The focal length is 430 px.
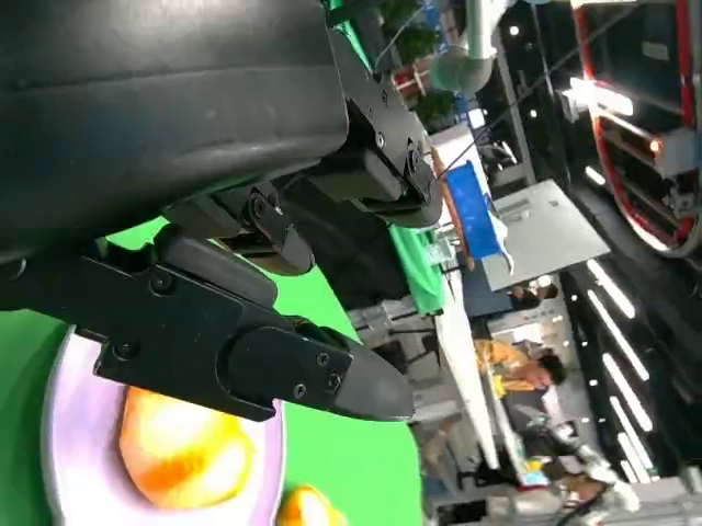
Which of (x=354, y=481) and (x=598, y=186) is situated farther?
(x=598, y=186)

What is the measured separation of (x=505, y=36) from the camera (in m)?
5.365

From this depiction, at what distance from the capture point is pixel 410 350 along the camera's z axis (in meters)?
3.358

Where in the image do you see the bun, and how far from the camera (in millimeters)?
(181,444), 225 millimeters

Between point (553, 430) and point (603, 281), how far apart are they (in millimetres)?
3573

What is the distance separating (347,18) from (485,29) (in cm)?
76.1

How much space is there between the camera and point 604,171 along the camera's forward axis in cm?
538.4

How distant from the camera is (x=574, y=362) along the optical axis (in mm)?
5143

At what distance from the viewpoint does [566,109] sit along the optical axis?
547.1 centimetres

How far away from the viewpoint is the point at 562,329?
16.885 feet

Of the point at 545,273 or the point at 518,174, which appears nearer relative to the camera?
the point at 545,273

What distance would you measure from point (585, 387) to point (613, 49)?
3.990m

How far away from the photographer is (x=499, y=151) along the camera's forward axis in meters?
5.808

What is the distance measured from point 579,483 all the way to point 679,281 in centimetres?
336.4

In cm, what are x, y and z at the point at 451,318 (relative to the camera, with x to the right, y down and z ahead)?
(28.7, 16.4, 131.8)

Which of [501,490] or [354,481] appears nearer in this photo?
[354,481]

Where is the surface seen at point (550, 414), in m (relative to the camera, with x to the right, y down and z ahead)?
(1.060, 0.830, 2.357)

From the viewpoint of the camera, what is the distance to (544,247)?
4.519 ft

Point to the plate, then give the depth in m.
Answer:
(66, 438), 0.200 m
